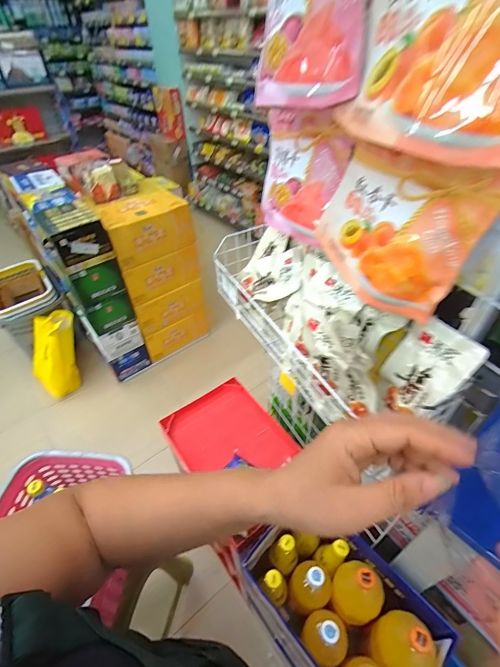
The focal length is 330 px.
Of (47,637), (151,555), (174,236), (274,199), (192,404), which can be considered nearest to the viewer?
(47,637)

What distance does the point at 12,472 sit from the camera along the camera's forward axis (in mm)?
785

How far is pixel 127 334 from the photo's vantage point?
5.497 ft

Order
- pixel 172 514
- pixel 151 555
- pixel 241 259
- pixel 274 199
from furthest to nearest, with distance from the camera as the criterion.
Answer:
pixel 241 259 > pixel 274 199 > pixel 151 555 > pixel 172 514

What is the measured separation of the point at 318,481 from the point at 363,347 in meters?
0.216

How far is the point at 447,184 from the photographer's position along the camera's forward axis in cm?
25.6

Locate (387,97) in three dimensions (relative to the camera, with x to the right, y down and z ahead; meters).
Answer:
(0.098, -0.169, 0.238)

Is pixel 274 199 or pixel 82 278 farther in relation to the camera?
pixel 82 278

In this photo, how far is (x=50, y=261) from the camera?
5.919ft

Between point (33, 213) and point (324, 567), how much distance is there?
1707mm

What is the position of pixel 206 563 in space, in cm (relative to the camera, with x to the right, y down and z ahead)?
(-15.8, 83.0, 119.9)

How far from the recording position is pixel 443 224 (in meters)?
0.266

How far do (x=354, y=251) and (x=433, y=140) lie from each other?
13.1cm

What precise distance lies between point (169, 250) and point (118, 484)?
1.405m

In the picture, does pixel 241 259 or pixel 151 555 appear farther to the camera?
pixel 241 259

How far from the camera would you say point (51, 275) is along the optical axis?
1.791 metres

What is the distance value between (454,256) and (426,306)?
0.168 ft

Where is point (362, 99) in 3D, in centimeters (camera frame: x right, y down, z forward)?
(9.0, -18.7, 26.7)

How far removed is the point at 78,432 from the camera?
178.9cm

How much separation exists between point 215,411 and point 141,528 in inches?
23.46

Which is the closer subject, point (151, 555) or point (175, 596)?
point (151, 555)

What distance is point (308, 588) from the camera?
65.3 cm

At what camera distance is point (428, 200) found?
269 millimetres
